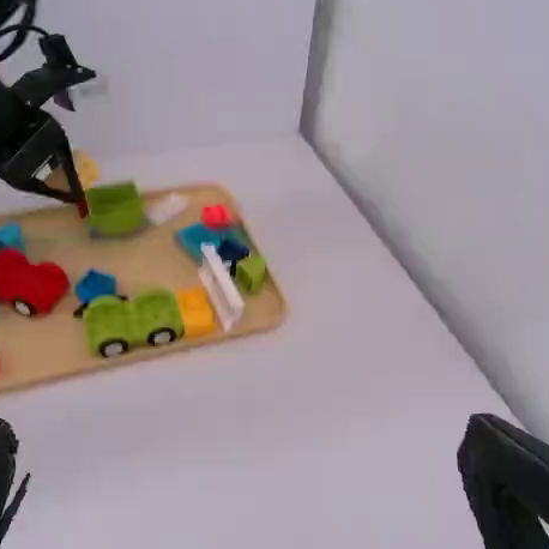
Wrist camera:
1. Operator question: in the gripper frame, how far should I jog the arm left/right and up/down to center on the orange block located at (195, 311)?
left by 46 millimeters / down by 181 millimeters
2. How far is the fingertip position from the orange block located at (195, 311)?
about 402 millimeters
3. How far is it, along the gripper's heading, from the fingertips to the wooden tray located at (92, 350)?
about 305 millimeters
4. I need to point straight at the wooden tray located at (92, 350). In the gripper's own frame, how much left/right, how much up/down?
left by 142 millimeters / down by 196 millimeters
